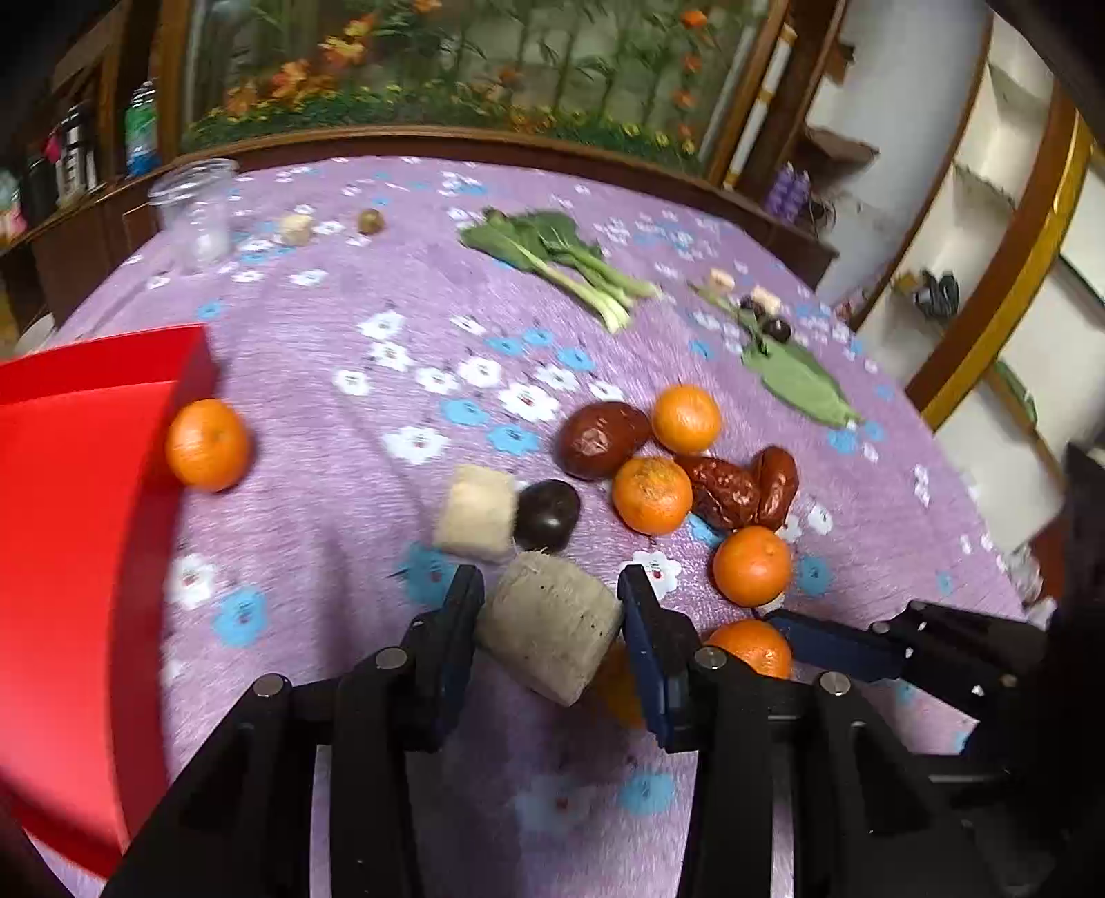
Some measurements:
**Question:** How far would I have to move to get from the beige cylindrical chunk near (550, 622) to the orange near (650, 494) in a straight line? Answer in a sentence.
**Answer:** Taking depth into account, the beige cylindrical chunk near (550, 622) and the orange near (650, 494) are 75 mm apart.

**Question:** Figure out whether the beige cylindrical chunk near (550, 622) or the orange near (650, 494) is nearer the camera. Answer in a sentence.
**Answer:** Of the two, the orange near (650, 494) and the beige cylindrical chunk near (550, 622), the one nearest the camera is the beige cylindrical chunk.

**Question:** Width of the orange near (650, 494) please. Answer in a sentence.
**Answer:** From the image, the width of the orange near (650, 494) is estimated at 33 mm.

